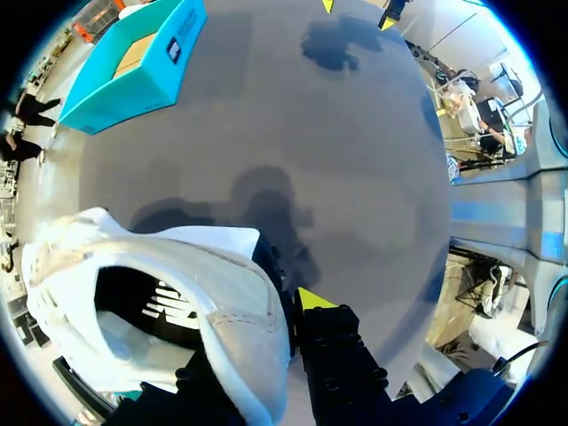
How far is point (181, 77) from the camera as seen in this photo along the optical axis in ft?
0.89

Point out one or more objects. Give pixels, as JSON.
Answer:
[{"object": "shoe", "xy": [169, 294]}, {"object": "teal box", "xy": [134, 67]}]

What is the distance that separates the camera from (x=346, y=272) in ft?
1.05

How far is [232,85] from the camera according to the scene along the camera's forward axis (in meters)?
0.29

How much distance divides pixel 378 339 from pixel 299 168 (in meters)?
0.43

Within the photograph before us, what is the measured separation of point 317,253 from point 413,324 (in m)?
0.36

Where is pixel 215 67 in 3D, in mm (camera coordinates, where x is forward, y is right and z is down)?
(284, -143, -320)

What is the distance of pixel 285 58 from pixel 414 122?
328mm

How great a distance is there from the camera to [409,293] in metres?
0.34

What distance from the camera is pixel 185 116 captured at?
0.29m

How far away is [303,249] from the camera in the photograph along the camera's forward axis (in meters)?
0.31

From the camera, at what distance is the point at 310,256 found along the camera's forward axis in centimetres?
31.5

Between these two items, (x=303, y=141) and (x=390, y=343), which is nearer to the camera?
(x=303, y=141)

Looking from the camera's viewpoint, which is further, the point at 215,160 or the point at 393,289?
the point at 393,289

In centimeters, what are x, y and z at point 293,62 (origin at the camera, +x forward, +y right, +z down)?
(29.6, 2.3, -32.7)

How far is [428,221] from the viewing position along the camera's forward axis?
0.33 meters

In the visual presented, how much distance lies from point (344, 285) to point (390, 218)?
0.515 ft
